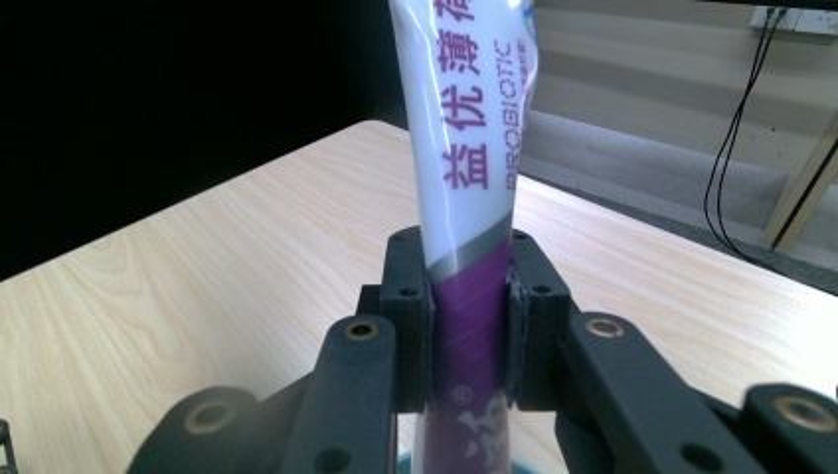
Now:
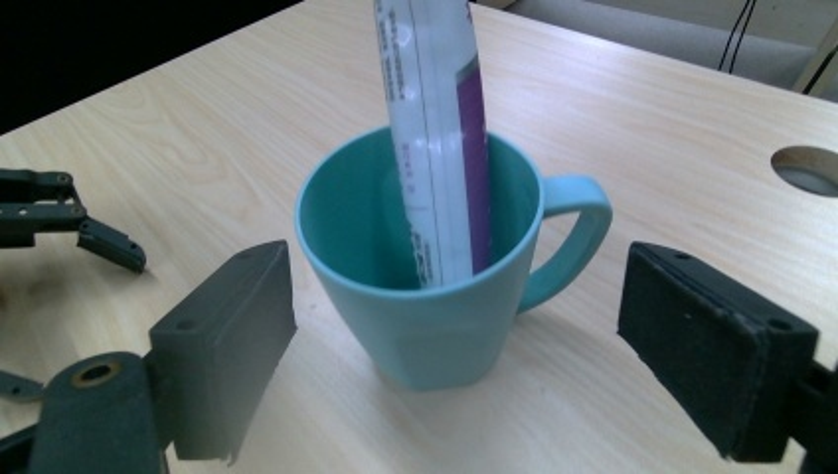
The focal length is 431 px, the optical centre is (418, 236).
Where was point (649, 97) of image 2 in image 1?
[678, 294]
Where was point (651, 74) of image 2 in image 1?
[675, 261]
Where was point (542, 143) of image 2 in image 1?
hidden
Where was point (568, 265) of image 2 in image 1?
out of view
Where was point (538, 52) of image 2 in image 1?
[551, 225]
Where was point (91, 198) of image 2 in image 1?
[38, 404]
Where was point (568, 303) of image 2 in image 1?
out of view
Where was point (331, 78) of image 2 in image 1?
[330, 245]
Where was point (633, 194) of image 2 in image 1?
hidden
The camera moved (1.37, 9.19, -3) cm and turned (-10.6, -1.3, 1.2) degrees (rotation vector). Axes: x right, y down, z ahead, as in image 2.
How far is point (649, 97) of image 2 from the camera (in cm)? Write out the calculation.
Same point in image 1: (678, 294)
Lens distortion: small
Corrected for the turn = (678, 294) rotated by (10.6, 1.3, -1.2) degrees = (690, 209)
Disparity in y = 209 − 97 = 112 px
Pixels from centre = 209 − 236 = -27 px
Depth = (focal length × move down − pixels from centre × move ahead) / disparity = (431 × 9.19 − (-27) × (-3)) / 112 = (3960.89 − 81) / 112 = 3879.89 / 112 = 34.6 cm
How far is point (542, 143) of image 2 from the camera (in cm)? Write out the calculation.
Same point in image 1: hidden, so can't triangulate
Depth ≈ 32.1 cm
